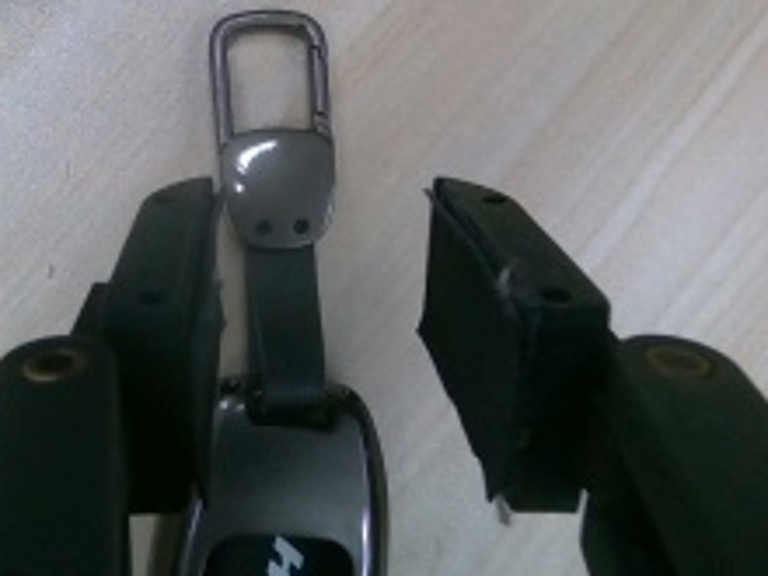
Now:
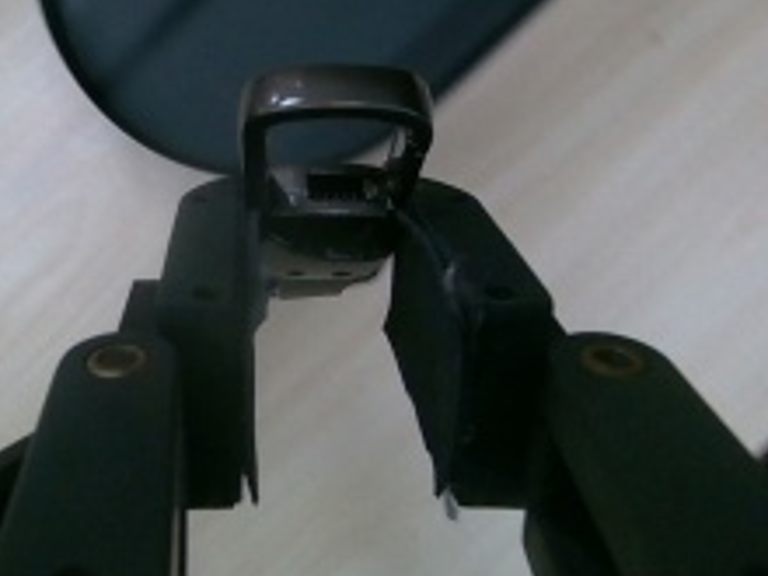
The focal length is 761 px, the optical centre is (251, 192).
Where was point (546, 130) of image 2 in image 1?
out of view
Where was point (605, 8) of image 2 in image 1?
out of view
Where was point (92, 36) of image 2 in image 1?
out of view
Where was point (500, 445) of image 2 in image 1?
on the gripper
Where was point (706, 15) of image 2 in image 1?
out of view
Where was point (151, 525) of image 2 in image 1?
on the gripper
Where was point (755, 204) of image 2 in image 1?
out of view
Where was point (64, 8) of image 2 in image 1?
out of view
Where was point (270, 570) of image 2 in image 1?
out of view
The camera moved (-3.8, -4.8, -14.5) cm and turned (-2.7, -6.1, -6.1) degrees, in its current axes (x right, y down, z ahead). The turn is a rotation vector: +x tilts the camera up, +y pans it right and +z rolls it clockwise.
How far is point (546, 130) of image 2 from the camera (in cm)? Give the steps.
Match in image 1: out of view, so can't triangulate
Depth: about 28.3 cm
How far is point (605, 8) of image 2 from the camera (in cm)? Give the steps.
Match in image 1: out of view, so can't triangulate
Depth: about 28.0 cm
